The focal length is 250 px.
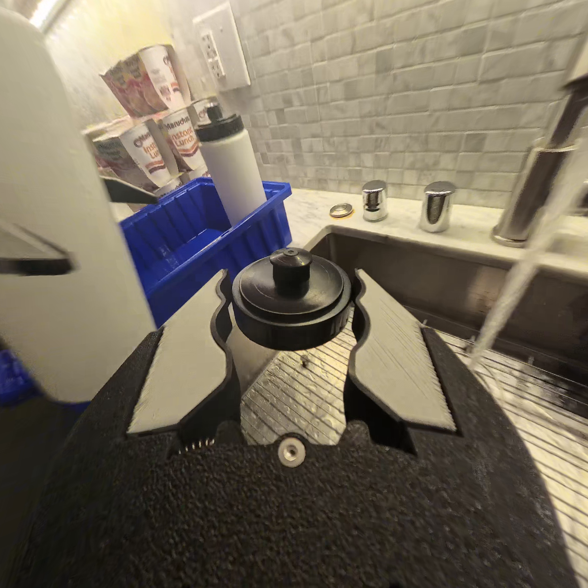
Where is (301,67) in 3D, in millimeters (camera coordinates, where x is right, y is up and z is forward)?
(14, 402, 438)

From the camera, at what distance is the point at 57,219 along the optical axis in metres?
0.11

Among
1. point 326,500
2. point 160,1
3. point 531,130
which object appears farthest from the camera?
point 160,1

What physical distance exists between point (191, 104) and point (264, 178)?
22.3 cm

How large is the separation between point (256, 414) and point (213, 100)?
70.9 cm

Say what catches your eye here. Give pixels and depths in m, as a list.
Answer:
- faucet (547, 165): 0.269 m
- black bottle cap (289, 302): 0.115 m
- blue bin (203, 229): 0.578 m
- steel sink (445, 280): 0.411 m
- sink grid (318, 391): 0.436 m
- capped white bottle (232, 171): 0.348 m

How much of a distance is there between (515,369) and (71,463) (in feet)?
1.72

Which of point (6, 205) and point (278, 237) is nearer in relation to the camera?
point (6, 205)

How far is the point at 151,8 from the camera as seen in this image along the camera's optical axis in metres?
0.54

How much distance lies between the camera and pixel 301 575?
37mm

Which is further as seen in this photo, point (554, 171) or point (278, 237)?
point (278, 237)

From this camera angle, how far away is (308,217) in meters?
0.52

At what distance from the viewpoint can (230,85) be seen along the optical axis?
54.4cm

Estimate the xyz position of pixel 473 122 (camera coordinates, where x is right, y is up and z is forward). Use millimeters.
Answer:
(255, 243, 350)

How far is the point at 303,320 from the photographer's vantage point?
111 mm

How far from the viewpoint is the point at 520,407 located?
35.5 cm

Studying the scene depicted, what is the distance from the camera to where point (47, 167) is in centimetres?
10.4

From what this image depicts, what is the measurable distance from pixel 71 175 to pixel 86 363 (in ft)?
0.34
